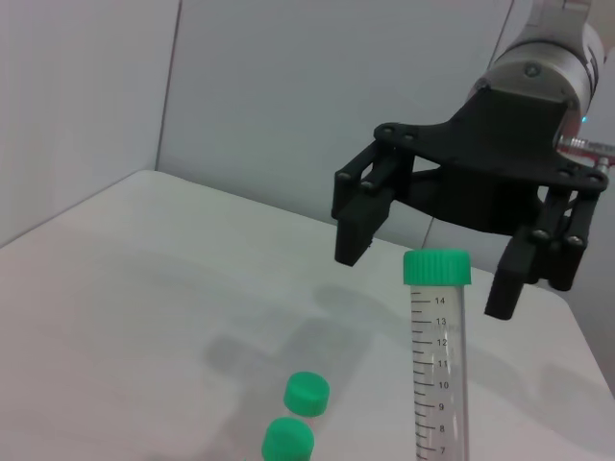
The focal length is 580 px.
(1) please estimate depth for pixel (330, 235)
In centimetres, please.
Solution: 73.7 cm.
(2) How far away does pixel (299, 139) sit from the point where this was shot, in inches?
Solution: 29.6 in.
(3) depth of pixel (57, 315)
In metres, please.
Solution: 0.458 m.
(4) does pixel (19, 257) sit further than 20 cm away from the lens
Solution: Yep.
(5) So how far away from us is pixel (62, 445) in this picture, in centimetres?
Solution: 35.1 cm.
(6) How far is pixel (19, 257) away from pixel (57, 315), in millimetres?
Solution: 89 mm.
